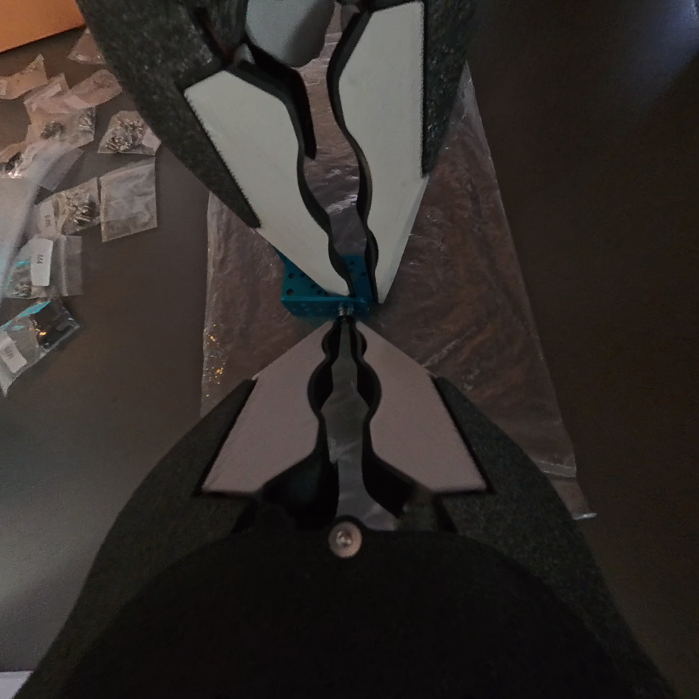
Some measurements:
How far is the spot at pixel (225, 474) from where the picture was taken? 66mm
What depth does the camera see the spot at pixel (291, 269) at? 155mm
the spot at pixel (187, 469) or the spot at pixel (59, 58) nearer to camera the spot at pixel (187, 469)
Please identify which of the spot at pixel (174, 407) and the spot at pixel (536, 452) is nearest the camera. the spot at pixel (536, 452)
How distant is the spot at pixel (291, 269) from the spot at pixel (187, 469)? 112mm
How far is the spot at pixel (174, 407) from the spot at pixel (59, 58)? 329mm
